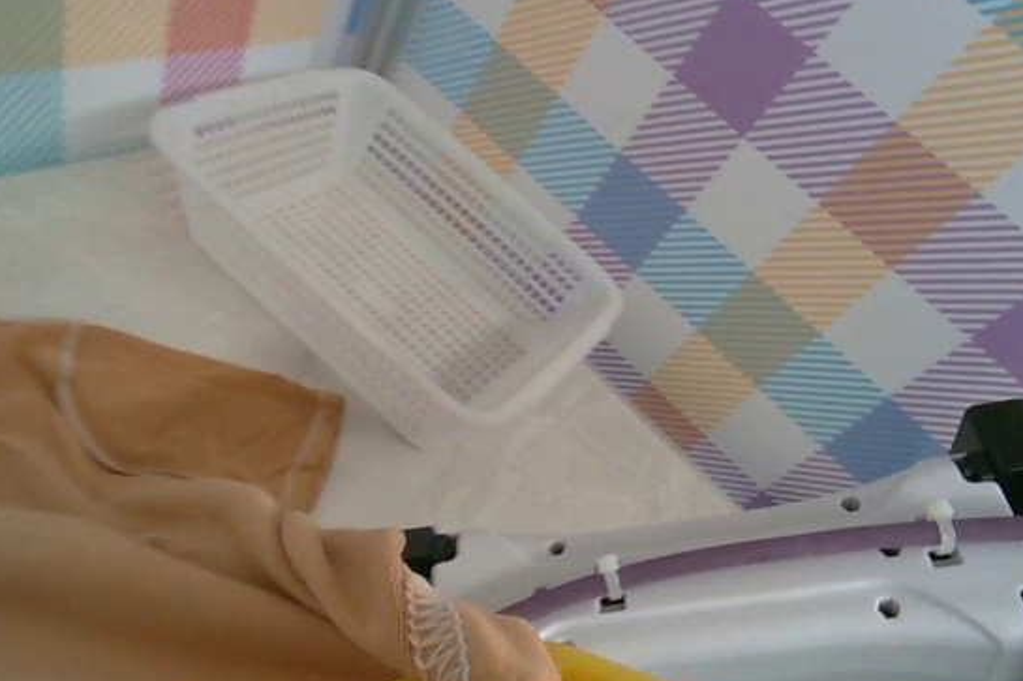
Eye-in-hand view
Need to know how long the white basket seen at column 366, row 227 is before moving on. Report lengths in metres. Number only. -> 0.357
